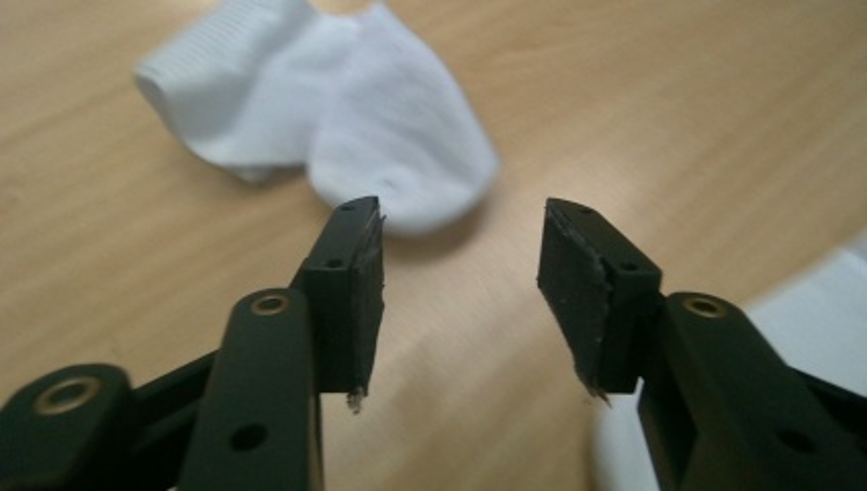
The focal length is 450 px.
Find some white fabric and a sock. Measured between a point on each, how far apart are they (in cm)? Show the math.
White fabric: pixel (287, 86), depth ≈ 18.5 cm
Sock: pixel (401, 146), depth ≈ 18.4 cm
Difference in the image plane ≈ 5.4 cm
Depth difference = 18.5 − 18.4 = 0.1 cm
Total distance = √(difference in the image plane² + depth difference²) = √(5.4² + 0.1²) = 5.4 cm
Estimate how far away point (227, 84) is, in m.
0.174
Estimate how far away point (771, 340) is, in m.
0.154
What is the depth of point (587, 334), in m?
0.085
